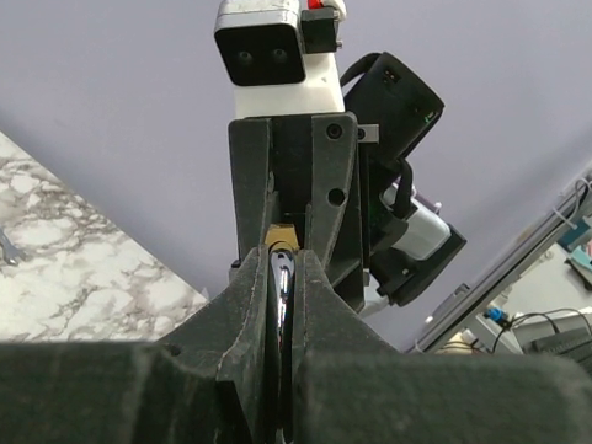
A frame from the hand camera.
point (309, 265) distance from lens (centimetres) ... 12.8
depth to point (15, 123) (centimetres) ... 92.6
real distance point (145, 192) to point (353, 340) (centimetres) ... 88.4
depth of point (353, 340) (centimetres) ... 8.2
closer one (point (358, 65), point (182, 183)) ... point (358, 65)
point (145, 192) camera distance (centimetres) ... 91.3
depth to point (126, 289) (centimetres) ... 80.1
